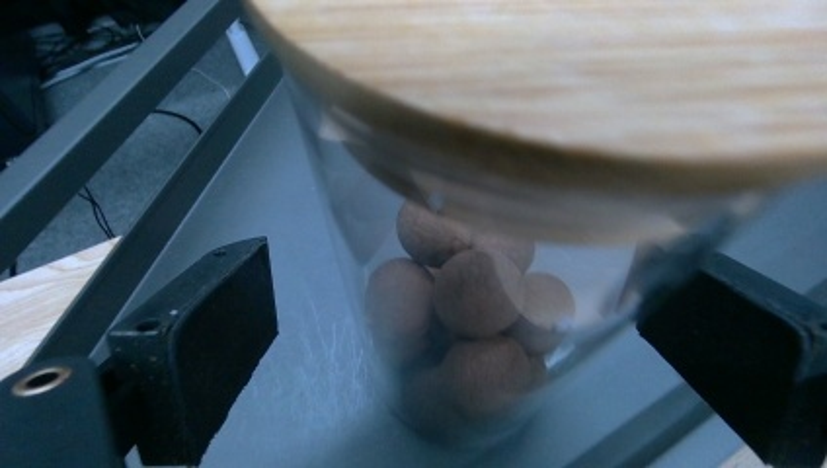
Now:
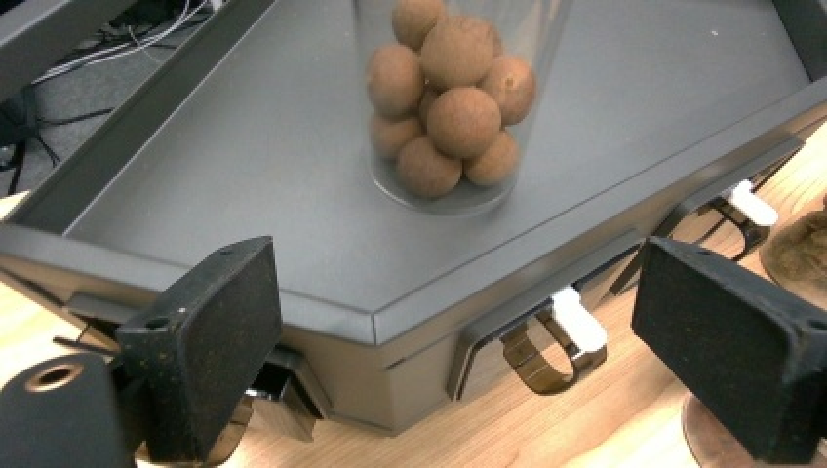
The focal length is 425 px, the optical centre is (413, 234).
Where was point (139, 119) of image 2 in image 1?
[100, 301]
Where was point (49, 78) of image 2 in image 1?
[59, 82]
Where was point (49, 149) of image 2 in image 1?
hidden
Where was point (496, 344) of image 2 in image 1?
out of view
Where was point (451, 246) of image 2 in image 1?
out of view
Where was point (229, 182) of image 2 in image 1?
hidden
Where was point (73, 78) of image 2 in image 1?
[83, 82]
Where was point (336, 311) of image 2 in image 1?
out of view
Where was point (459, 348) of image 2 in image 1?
out of view
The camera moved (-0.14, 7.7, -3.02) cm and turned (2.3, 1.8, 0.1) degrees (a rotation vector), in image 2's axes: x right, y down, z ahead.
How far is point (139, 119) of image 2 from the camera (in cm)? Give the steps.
In image 1: (100, 301)
Lens distortion: small
With the camera's turn undone = (100, 301) rotated by (-2.3, -1.8, -0.1) degrees = (77, 321)
Disparity in y = 321 - 119 = 202 px
Pixels from centre = 321 - 234 = 87 px
Depth = (focal length × move down - pixels from centre × move ahead) / disparity = (425 × 7.7 - 87 × (-3.02)) / 202 = (3272.5 - (-262.74)) / 202 = 3535.24 / 202 = 17.5 cm
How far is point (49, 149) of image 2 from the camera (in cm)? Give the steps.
In image 1: hidden, so can't triangulate
Depth ≈ 127.4 cm
